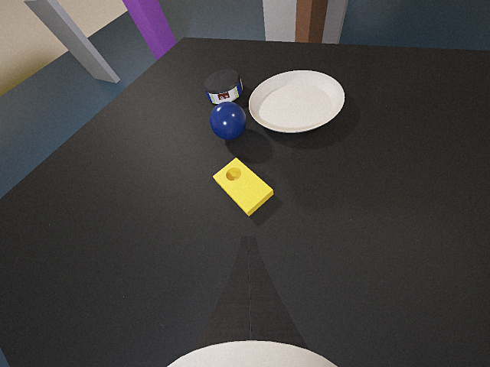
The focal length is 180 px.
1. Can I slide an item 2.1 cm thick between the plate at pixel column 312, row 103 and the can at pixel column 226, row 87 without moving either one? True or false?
true
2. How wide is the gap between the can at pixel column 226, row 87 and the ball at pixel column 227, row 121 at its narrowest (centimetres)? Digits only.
6.1
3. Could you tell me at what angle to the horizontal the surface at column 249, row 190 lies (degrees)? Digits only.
0
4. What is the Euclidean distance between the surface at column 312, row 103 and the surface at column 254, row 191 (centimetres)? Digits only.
21.9
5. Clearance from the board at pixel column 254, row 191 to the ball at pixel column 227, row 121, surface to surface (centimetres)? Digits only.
4.1
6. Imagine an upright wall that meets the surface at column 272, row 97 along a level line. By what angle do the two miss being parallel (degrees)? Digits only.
90
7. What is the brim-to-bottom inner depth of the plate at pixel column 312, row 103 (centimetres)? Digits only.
1.8
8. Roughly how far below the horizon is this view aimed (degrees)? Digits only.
59
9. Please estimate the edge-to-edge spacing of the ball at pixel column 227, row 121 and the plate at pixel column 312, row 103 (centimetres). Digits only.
1.4
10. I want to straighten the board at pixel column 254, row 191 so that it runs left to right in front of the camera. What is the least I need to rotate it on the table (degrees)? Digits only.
50
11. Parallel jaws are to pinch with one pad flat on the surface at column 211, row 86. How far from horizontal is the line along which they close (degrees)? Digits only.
89
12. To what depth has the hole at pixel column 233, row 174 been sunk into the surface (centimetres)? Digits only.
1.1
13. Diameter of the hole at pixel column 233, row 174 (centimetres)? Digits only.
2.6
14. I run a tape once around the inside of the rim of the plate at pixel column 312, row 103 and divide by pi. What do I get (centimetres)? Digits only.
17.2
